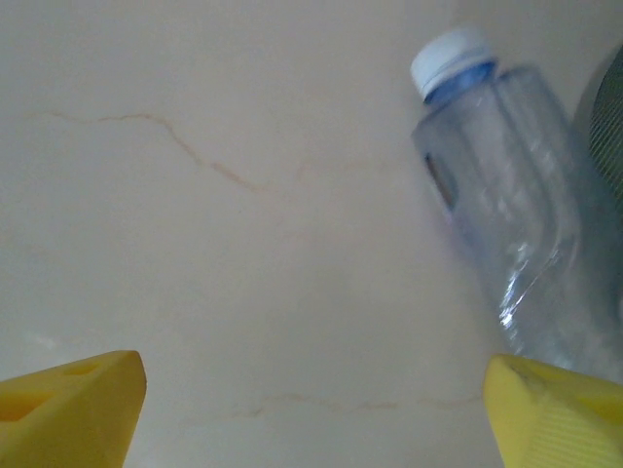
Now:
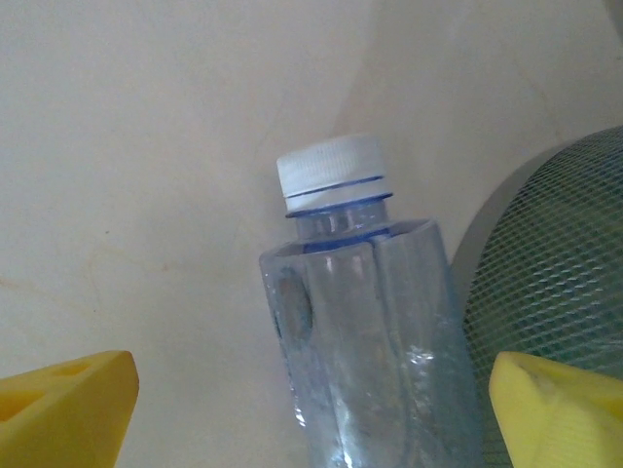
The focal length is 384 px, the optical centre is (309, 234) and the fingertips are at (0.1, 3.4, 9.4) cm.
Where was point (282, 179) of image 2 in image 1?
[416, 77]
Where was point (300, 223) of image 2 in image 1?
[435, 103]
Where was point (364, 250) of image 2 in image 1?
[484, 89]
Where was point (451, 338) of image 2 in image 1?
[571, 144]
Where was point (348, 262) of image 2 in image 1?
[474, 103]
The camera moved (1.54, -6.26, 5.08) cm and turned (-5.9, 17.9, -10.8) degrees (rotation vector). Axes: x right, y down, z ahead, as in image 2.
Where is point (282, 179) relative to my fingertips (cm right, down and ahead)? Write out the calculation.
In image 1: (416, 77)
Lens distortion: small
With the camera's turn undone = (416, 77) rotated by (5.9, -17.9, 10.8) degrees = (327, 50)
Shift in y = 50 - 179 = -129 px
Pixels from centre = 50 - 234 = -184 px
Depth = (focal length * move down - pixels from centre * move ahead) / shift = (384 * (-6.26) - (-184) * 5.08) / (-129) = (-2403.84 - (-934.72)) / (-129) = -1469.12 / (-129) = 11.4 cm
Right of the camera = (x - centre x) * depth / focal length = (282 - 309) * 11.4 / 384 = -0.8 cm
Down from the camera = (y - centre y) * depth / focal length = (179 - 234) * 11.4 / 384 = -1.6 cm
Offset = (right, down, depth) - fingertips = (-0.8, -1.6, 11.4) - (0.1, 3.4, 9.4) = (-0.9, -5.0, 2.0) cm
Between the fingers? no
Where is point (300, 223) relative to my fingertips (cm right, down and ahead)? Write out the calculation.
In image 1: (435, 103)
Lens distortion: small
With the camera's turn undone = (435, 103) rotated by (5.9, -17.9, 10.8) degrees = (339, 81)
Shift in y = 81 - 223 = -142 px
Pixels from centre = 81 - 234 = -153 px
Depth = (focal length * move down - pixels from centre * move ahead) / shift = (384 * (-6.26) - (-153) * 5.08) / (-142) = (-2403.84 - (-777.24)) / (-142) = -1626.6 / (-142) = 11.5 cm
Right of the camera = (x - centre x) * depth / focal length = (300 - 309) * 11.5 / 384 = -0.3 cm
Down from the camera = (y - centre y) * depth / focal length = (223 - 234) * 11.5 / 384 = -0.3 cm
Offset = (right, down, depth) - fingertips = (-0.3, -0.3, 11.5) - (0.1, 3.4, 9.4) = (-0.4, -3.7, 2.1) cm
Between the fingers? no
